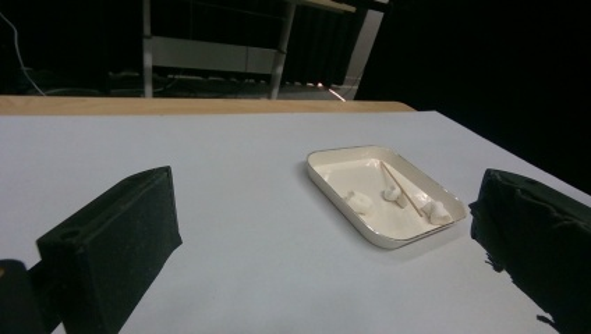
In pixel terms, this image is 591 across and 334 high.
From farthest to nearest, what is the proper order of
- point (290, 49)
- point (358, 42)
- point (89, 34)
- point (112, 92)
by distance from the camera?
point (358, 42) → point (290, 49) → point (112, 92) → point (89, 34)

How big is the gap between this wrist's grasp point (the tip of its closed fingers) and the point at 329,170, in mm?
259

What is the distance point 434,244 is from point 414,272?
0.180 feet

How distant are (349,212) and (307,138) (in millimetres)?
169

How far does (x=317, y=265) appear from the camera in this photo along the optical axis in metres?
0.246

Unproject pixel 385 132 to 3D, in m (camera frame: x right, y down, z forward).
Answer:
(0.154, -0.060, 0.520)

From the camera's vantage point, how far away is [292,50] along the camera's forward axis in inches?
91.31

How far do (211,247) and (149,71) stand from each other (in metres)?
1.578

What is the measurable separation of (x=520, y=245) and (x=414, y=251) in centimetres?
23.2

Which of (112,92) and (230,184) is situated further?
(112,92)

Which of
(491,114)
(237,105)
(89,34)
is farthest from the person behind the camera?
(89,34)

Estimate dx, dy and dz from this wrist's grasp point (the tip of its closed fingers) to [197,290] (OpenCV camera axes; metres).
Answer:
(-0.076, 0.075, 0.090)

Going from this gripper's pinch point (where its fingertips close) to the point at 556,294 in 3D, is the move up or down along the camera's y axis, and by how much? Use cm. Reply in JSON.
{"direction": "down", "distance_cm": 1.9}

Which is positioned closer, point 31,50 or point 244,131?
point 244,131

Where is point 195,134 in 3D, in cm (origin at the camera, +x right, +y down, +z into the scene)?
(-12.2, -4.1, 37.0)

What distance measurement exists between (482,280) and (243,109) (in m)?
0.403

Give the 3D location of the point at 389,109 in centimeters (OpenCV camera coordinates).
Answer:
(21.5, -13.3, 69.1)

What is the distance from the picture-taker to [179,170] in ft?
1.001

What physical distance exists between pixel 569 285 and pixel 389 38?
4.864 ft

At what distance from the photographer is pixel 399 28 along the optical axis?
130.1 cm

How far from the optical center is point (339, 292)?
229 mm

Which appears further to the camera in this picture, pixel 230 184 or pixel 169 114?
pixel 169 114

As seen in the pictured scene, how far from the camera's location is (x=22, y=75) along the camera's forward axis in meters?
1.362

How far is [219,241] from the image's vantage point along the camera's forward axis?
243 mm

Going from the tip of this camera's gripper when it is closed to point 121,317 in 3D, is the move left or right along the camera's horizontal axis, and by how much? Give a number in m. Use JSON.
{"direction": "left", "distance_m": 0.048}

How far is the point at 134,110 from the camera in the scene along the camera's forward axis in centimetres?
41.8

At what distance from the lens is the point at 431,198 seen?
371 millimetres
